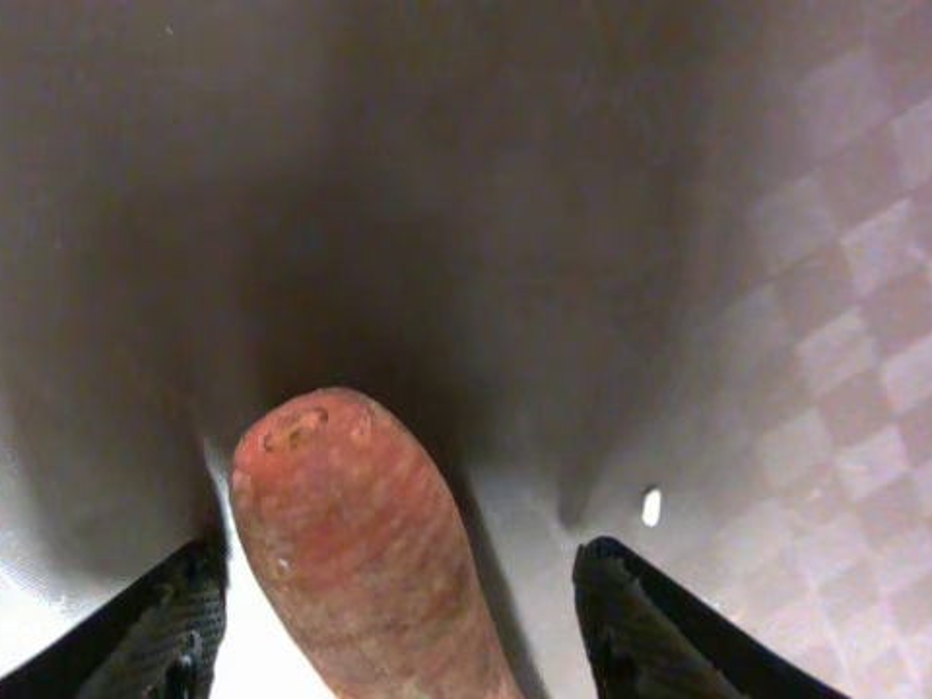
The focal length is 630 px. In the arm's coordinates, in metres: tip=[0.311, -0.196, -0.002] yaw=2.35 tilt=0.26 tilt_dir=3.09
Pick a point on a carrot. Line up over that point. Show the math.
Carrot: pixel (348, 525)
Going straight down, the gripper lands at: (388, 573)
Error right in the image ~ -0.008 m
Error up in the image ~ 0.020 m
Image right, in the arm's axes = (cos(yaw), sin(yaw)) = (cos(2.35), sin(2.35)) = (-0.703, 0.711)
Image up, in the arm's axes = (-sin(yaw), cos(yaw)) = (-0.711, -0.703)
Move = error right * image right + error up * image up = -0.008 * (-0.703, 0.711) + 0.020 * (-0.711, -0.703) = (-0.009, -0.020) m
Target = tip + move = (0.311, -0.196) + (-0.009, -0.020) = (0.302, -0.216) m
Distance to move = sqrt((-0.009)**2 + (-0.020)**2) = 0.022 m
Already lined up (within 0.02 m)? 0.022 >= 0.02, so no
